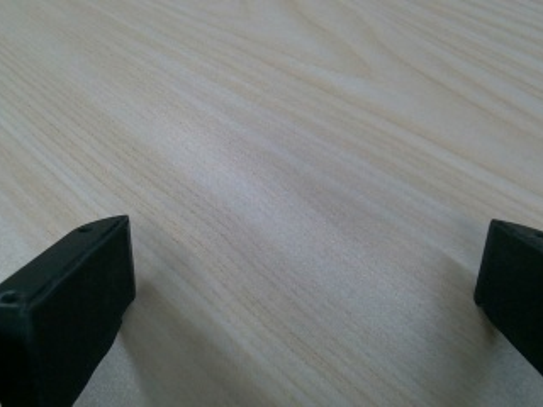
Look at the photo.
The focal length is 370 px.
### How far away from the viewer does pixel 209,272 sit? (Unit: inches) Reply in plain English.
Pixel 209,272 sits 4 in from the camera.

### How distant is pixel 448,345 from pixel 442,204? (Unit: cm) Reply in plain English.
A string stretched from pixel 442,204 to pixel 448,345 would measure 4 cm.

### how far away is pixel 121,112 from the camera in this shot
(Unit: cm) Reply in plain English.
The distance between the lens and pixel 121,112 is 13 cm.

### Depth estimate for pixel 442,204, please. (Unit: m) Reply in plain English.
From where the picture was taken, pixel 442,204 is about 0.11 m away.

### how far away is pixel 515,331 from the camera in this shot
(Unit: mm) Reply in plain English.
Pixel 515,331 has a depth from the camera of 75 mm.

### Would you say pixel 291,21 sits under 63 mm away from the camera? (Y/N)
N.

